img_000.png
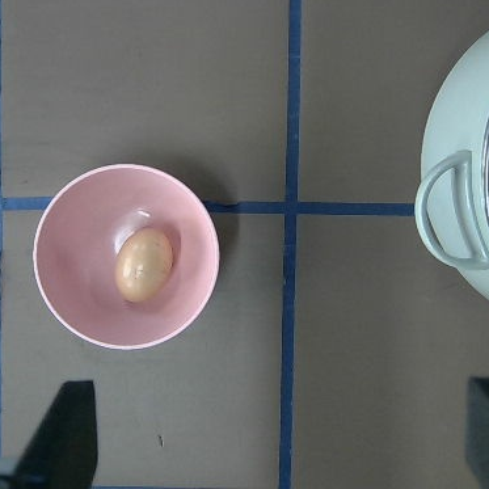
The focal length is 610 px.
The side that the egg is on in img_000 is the left.
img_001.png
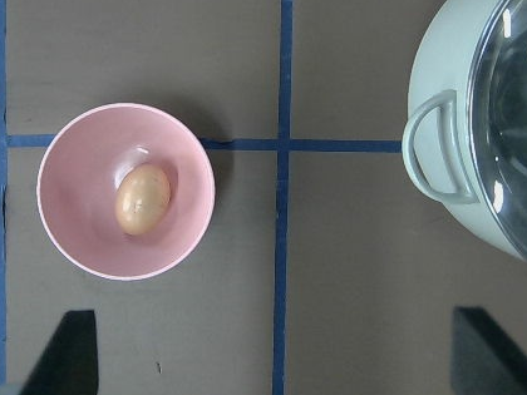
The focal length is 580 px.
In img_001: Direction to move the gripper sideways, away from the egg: right.
